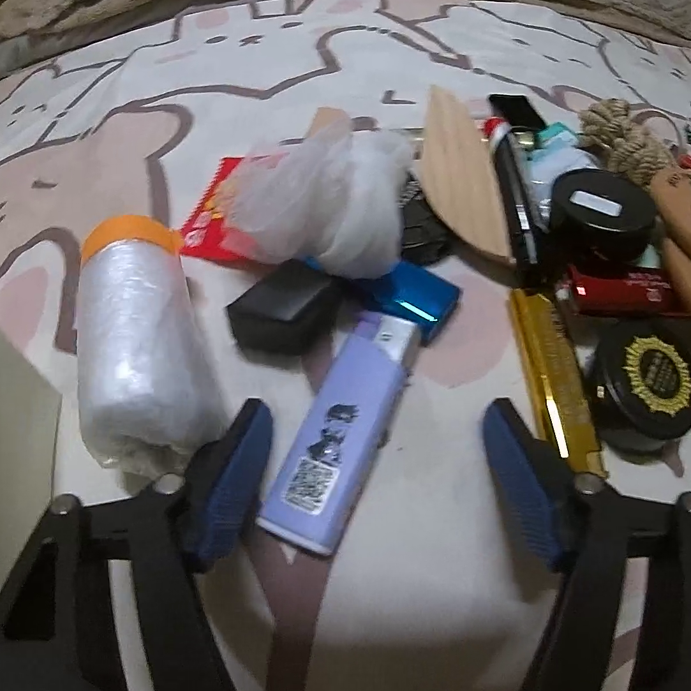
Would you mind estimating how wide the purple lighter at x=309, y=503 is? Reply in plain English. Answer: About 23 millimeters.
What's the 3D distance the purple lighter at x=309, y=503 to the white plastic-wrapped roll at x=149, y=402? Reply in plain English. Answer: Around 49 millimeters, point to point.
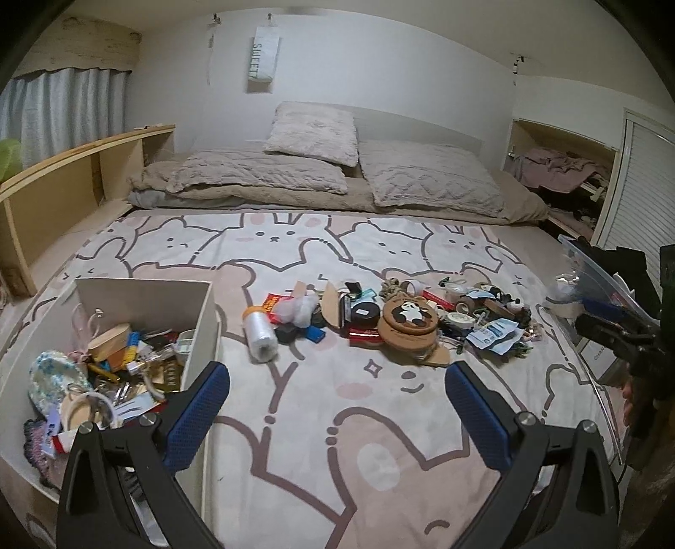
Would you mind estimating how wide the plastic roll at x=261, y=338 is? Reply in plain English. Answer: About 43 millimeters.
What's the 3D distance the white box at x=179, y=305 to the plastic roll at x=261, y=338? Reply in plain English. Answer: Around 129 millimeters, point to point.
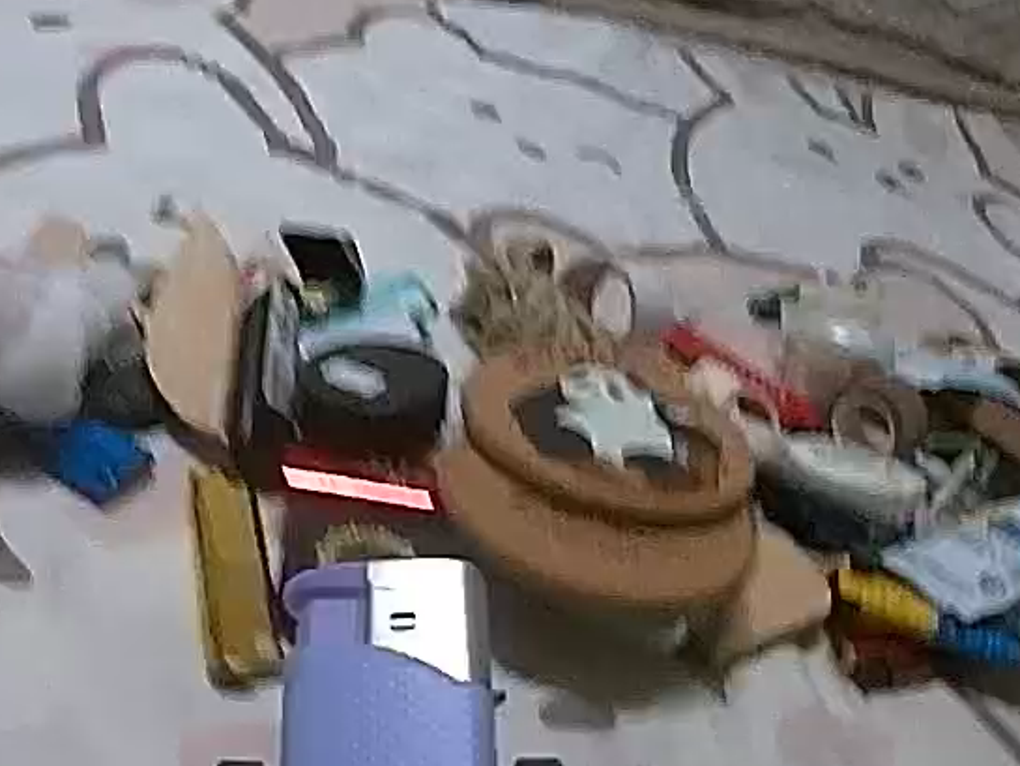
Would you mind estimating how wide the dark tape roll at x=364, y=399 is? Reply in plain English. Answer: About 47 millimeters.
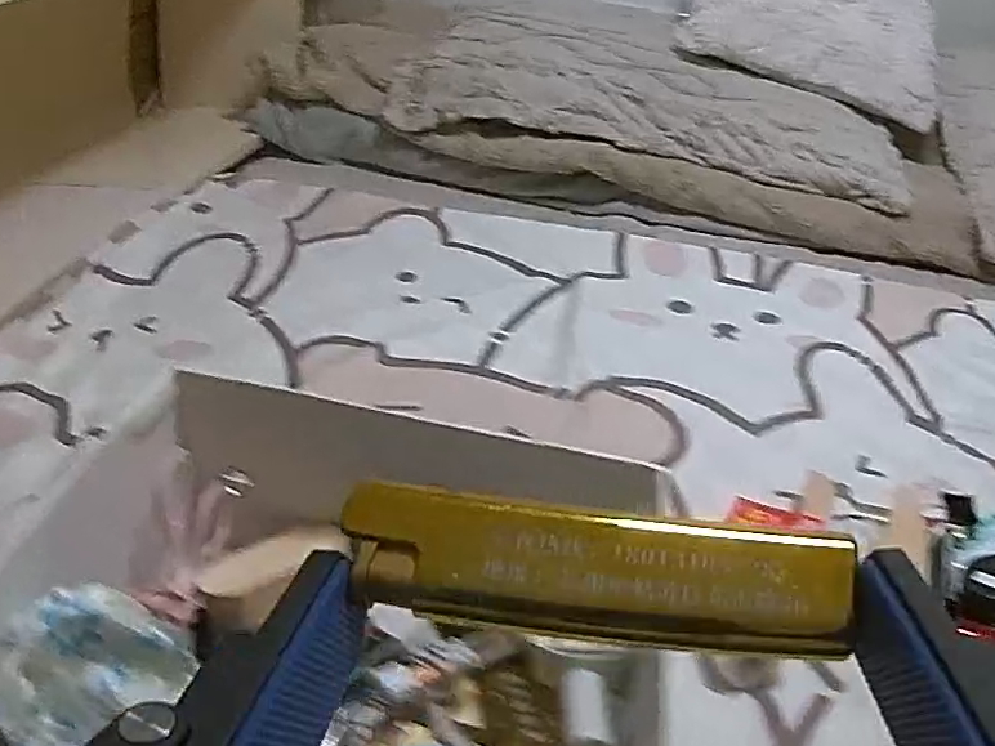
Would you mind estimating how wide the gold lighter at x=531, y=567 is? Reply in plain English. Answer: About 19 millimeters.
